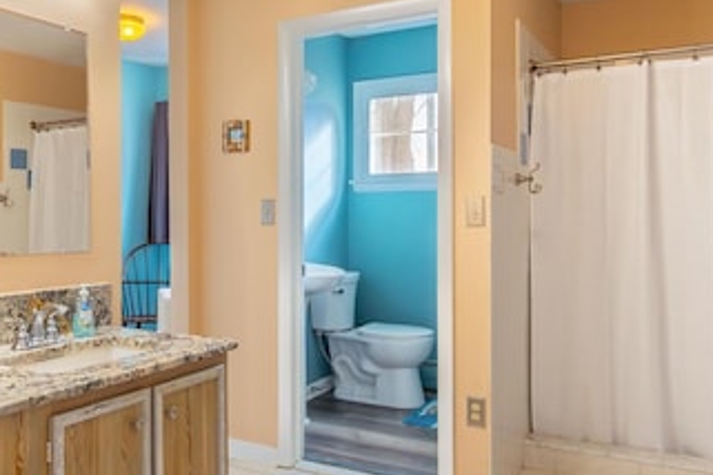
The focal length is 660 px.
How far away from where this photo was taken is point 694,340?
3.06 m

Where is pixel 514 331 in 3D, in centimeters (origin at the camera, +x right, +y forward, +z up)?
(70, 307, -42)

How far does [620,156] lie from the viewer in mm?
3161

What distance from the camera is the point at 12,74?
1.92m

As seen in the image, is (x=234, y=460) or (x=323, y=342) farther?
(x=323, y=342)

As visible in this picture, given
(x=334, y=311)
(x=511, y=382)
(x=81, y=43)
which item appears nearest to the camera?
(x=81, y=43)

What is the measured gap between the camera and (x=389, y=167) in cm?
456

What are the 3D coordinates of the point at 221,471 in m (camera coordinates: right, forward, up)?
(-0.42, 2.02, -0.72)

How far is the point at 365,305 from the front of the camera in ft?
15.2

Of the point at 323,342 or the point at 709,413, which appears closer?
the point at 709,413

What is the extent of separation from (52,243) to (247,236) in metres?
1.19

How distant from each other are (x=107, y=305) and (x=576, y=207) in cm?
218

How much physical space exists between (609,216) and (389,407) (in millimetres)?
1752

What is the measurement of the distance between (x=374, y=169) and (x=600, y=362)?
2.01 meters

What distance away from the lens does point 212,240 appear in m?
3.23

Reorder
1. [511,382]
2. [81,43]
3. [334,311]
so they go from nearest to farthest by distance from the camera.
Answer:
[81,43], [511,382], [334,311]

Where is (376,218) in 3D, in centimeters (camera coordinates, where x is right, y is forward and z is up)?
(12, 459, 13)

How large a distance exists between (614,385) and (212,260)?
1980mm

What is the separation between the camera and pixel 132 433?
1.69 m

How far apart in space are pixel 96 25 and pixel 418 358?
2.67 m

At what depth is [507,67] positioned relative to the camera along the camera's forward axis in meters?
2.91

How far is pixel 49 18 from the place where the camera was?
202cm
